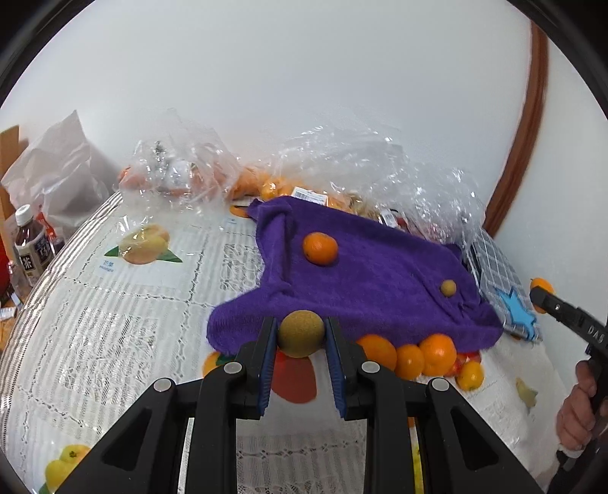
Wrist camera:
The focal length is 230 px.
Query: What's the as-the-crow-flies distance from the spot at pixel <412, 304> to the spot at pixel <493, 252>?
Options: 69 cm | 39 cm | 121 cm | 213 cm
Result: 39 cm
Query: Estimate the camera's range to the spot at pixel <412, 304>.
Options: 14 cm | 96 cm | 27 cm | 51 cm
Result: 27 cm
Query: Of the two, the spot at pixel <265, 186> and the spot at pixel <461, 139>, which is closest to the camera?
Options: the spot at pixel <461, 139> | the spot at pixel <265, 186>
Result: the spot at pixel <265, 186>
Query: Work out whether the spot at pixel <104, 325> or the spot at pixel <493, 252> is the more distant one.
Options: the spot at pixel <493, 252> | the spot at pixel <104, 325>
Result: the spot at pixel <493, 252>
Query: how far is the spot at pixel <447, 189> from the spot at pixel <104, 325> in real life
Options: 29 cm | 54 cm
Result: 54 cm
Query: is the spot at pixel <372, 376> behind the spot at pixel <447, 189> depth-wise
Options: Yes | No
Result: No
